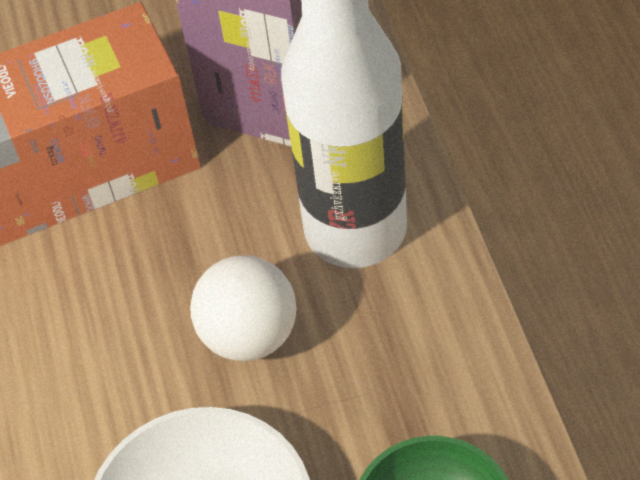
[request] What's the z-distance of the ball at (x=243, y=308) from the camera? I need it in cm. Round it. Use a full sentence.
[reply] In camera coordinates, the ball at (x=243, y=308) has a depth of 74 centimetres.
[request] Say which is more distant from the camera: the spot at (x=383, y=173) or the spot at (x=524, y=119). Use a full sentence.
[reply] Given the spot at (x=383, y=173) and the spot at (x=524, y=119), the farther one from the lens is the spot at (x=524, y=119).
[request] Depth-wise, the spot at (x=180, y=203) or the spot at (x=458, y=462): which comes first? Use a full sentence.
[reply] Of the spot at (x=180, y=203) and the spot at (x=458, y=462), the lower depth value goes to the spot at (x=458, y=462).
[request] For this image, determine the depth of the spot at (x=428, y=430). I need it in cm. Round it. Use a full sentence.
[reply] From the viewpoint of this photo, the spot at (x=428, y=430) is 76 centimetres away.
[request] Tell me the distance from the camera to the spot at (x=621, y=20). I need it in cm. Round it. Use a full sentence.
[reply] The spot at (x=621, y=20) sits 207 centimetres from the camera.
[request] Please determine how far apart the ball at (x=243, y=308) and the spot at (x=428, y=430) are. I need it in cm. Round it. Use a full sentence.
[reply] Taking depth into account, the ball at (x=243, y=308) and the spot at (x=428, y=430) are 12 centimetres apart.
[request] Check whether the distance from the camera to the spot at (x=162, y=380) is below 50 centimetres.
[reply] No
